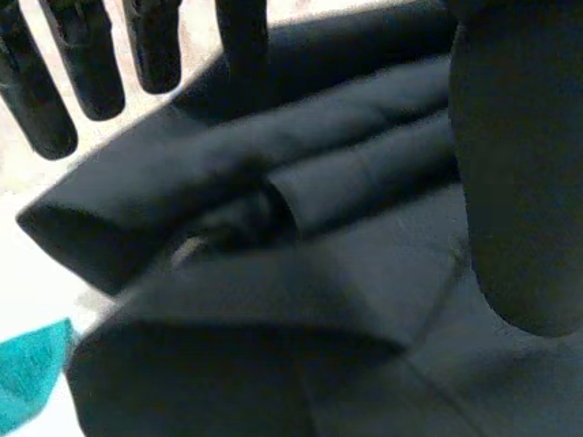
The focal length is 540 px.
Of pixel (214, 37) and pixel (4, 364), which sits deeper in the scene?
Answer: From the camera's viewpoint, the farther of pixel (214, 37) and pixel (4, 364) is pixel (214, 37).
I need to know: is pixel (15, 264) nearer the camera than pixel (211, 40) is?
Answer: yes
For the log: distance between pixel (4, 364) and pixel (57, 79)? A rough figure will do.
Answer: Taking depth into account, pixel (4, 364) and pixel (57, 79) are 42 cm apart.
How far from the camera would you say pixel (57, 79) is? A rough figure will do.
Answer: Measured from the camera, pixel (57, 79) is 57 cm away.
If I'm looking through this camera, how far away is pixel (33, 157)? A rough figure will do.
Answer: The camera is separated from pixel (33, 157) by 57 cm.
